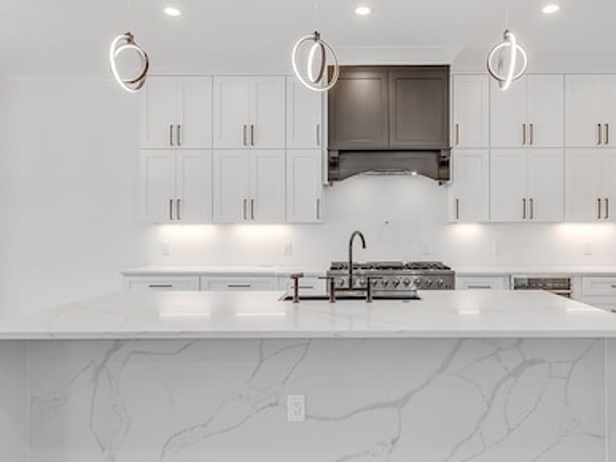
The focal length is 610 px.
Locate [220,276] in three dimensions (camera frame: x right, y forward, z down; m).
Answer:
(-0.73, 5.17, 0.38)

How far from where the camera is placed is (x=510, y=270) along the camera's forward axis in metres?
5.10

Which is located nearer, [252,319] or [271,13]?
[252,319]

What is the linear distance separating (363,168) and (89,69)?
268 cm

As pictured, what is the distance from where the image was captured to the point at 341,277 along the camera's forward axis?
15.1ft

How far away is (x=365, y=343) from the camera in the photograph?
2.56 meters

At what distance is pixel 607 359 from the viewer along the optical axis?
2.48 meters

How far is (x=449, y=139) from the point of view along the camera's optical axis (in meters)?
5.17

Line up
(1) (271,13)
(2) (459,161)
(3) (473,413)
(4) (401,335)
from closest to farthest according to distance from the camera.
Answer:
(4) (401,335) → (3) (473,413) → (1) (271,13) → (2) (459,161)

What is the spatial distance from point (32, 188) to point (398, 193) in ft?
11.5

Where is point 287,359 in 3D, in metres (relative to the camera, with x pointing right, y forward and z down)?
(-0.08, 2.60, 0.54)

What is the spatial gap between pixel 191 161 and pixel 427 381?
11.7 ft

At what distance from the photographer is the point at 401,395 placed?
2563mm

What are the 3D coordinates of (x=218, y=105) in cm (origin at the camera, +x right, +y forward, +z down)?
(-79, 551, -112)

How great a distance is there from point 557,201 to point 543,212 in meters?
0.16

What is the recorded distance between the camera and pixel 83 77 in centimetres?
590

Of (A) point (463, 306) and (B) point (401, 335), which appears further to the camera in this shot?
(A) point (463, 306)

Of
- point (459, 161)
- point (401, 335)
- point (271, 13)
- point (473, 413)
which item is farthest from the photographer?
point (459, 161)

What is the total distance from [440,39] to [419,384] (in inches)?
124

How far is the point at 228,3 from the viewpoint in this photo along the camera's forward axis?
4041 millimetres

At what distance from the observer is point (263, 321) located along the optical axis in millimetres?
2308

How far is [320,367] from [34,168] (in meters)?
4.49

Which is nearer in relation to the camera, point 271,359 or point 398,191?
point 271,359
